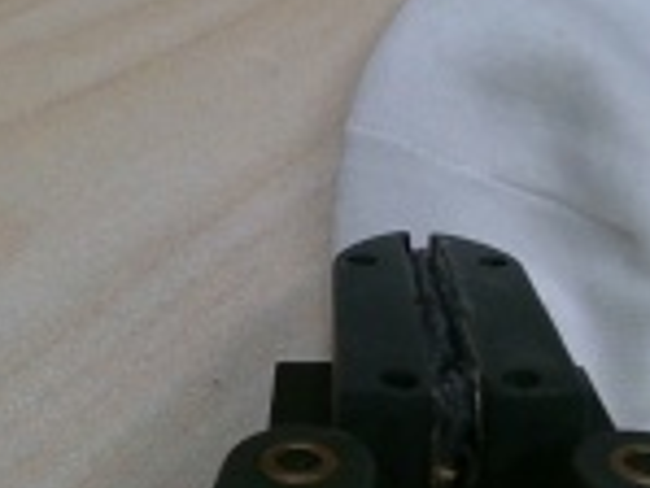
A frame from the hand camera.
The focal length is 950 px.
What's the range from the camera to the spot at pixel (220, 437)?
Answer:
The depth is 0.11 m.
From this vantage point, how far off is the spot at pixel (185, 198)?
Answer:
It's about 0.12 m away.
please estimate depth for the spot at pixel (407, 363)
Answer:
0.08 m.
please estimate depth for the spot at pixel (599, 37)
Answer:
The depth is 0.12 m.
